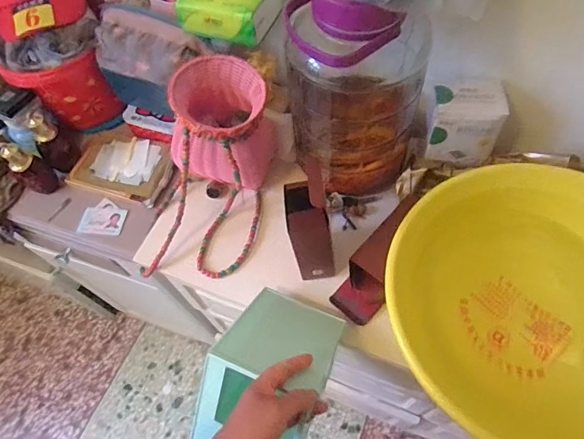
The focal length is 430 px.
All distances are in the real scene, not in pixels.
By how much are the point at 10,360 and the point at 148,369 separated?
48.5cm

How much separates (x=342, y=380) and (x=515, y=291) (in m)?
0.56

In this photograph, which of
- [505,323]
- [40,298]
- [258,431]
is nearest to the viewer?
[258,431]

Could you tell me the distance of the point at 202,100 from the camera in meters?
0.68

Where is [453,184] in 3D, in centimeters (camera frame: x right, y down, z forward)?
(22.9, -4.9, 60.3)

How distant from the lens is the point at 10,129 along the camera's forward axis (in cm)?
81.9

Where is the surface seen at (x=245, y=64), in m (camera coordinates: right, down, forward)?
(-0.070, -0.234, 0.644)

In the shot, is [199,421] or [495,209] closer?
[199,421]

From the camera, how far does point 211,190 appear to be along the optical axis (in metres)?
0.75

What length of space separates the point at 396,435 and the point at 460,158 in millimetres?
960

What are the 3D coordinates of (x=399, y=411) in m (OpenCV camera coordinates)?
(0.257, 0.459, 1.018)

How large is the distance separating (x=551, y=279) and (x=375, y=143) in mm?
323

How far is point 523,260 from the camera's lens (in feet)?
2.07

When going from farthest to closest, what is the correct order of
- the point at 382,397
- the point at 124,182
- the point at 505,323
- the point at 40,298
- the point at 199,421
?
the point at 40,298, the point at 382,397, the point at 124,182, the point at 505,323, the point at 199,421

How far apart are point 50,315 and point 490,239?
4.831 ft

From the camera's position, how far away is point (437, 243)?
2.050 feet

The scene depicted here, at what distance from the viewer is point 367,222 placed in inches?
28.33

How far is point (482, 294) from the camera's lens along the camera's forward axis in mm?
634

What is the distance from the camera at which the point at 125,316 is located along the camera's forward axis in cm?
147.1

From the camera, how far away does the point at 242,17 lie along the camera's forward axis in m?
0.59

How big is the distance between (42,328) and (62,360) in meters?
0.14

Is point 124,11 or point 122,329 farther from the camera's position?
point 122,329

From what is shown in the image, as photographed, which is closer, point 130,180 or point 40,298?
point 130,180
